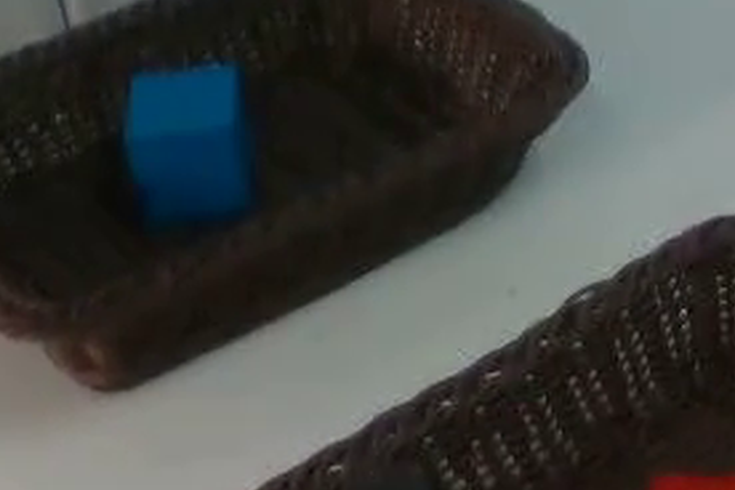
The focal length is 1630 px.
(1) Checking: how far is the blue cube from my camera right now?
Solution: Close to 707 millimetres.
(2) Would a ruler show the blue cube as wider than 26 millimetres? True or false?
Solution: true
